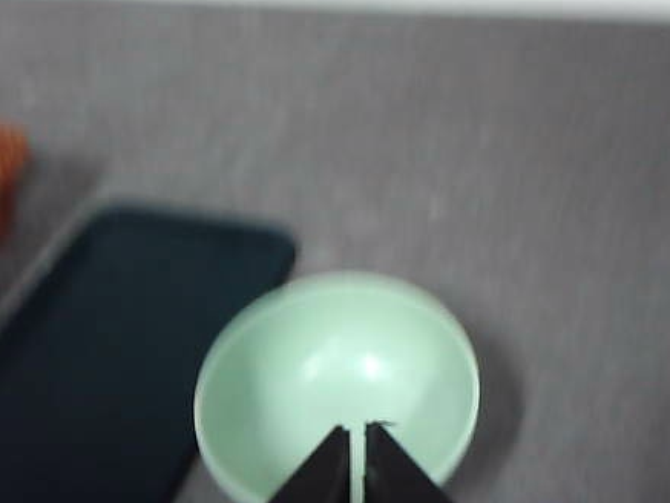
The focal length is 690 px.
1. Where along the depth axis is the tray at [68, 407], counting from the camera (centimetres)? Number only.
40.0
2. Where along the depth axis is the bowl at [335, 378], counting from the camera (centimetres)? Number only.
39.9
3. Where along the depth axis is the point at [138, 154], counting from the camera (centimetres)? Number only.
55.6
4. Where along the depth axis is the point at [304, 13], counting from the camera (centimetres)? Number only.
67.5
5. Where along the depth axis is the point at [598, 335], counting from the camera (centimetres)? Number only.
39.2
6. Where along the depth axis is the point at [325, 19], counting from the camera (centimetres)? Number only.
66.3
